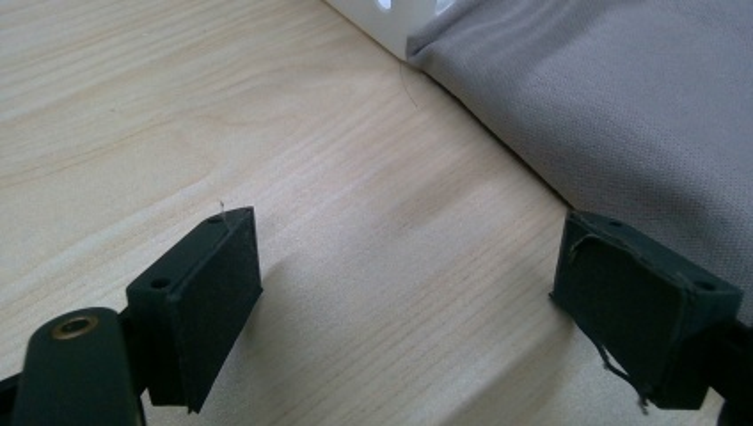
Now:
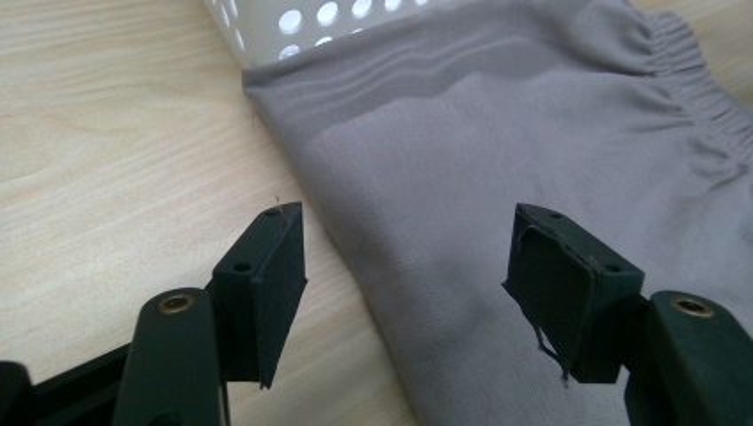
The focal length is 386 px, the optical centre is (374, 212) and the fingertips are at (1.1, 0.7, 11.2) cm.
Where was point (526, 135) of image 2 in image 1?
out of view
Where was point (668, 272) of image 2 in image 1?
out of view
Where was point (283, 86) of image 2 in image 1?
[459, 31]
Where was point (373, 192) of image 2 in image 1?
[645, 122]
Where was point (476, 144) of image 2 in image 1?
[730, 52]
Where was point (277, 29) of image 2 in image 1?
out of view
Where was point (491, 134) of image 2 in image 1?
[741, 37]
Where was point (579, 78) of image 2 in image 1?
out of view
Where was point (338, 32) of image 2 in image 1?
out of view
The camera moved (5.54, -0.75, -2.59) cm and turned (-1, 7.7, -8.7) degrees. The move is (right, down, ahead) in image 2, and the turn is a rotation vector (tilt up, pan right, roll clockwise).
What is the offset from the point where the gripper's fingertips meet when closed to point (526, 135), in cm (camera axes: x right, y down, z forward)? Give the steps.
Match in image 1: out of view, so can't triangulate
Depth ≈ 16.6 cm
Right of the camera = (x − centre x) × depth ÷ focal length = (526 − 374) × 16.6 ÷ 386 = 6.5 cm
Down from the camera = (y − centre y) × depth ÷ focal length = (135 − 212) × 16.6 ÷ 386 = -3.3 cm
From the fingertips = (right, down, depth) − fingertips = (6.5, -3.3, 16.6) − (1.1, 0.7, 11.2) = (5.4, -4.0, 5.4) cm
Is that point where the fingertips would close? no
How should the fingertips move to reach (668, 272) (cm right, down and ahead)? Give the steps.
Match in image 1: out of view, so can't triangulate
Depth ≈ 14.5 cm
Right of the camera ≈ 11.2 cm
Down from the camera ≈ 2.3 cm
From the fingertips = (right, down, depth) − fingertips = (11.2, 2.3, 14.5) − (1.1, 0.7, 11.2) = (10.1, 1.6, 3.3) cm
Is that point where the fingertips would close? no
